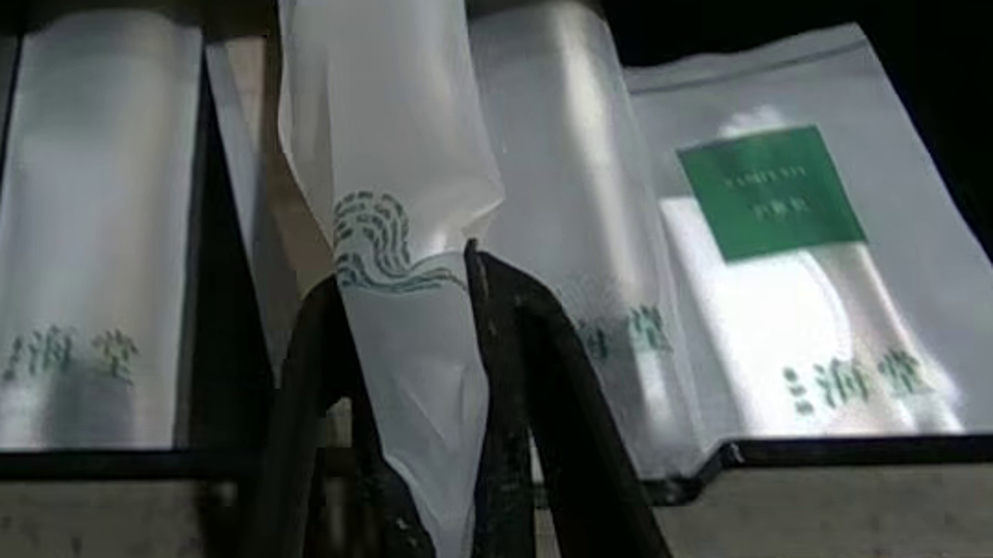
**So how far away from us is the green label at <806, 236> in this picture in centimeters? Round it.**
About 22 cm.

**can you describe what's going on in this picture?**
a black gripper is holding a narrow, whitish packet with a wavy green pattern on it. behind it are more pale, shiny packets with green markings, sitting in what looks like a black tray or rack. the one on the right also has a green rectangle printed on it.

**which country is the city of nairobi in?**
kenya

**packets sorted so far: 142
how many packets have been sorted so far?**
142 packets have been sorted so far.

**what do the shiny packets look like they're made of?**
they look like thin, translucent plastic.

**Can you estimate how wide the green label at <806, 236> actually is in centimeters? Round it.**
About 3 cm.

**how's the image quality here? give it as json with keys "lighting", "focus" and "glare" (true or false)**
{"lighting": "dim with bright reflections", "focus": "somewhat soft", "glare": true}

